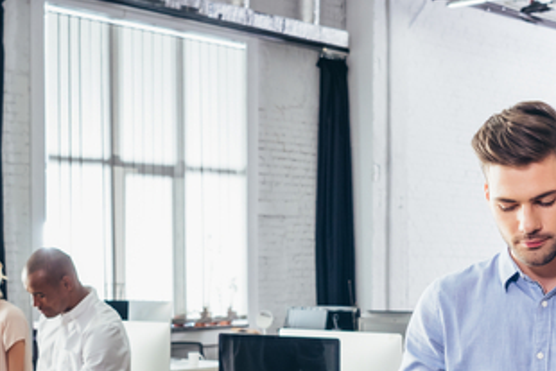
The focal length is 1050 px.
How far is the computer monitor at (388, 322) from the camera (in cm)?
456.6
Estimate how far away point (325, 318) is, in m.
5.695
